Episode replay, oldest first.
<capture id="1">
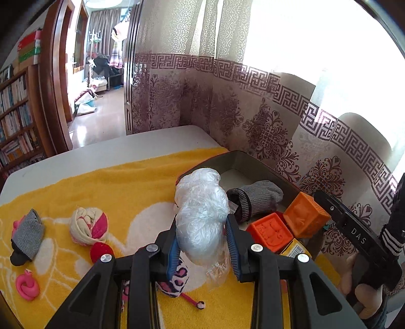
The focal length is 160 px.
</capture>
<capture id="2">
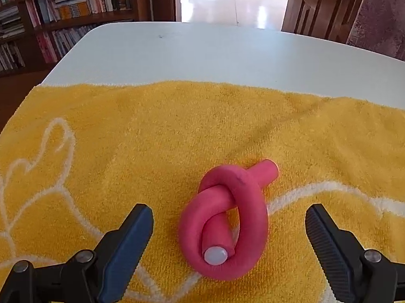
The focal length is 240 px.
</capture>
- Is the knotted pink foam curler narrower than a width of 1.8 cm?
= no
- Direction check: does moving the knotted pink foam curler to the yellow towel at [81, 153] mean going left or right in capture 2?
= left
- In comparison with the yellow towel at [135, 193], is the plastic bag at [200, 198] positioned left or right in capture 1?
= right
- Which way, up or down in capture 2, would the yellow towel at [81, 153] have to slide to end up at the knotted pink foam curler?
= down
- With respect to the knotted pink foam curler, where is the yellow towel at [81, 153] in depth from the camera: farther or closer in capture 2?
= farther
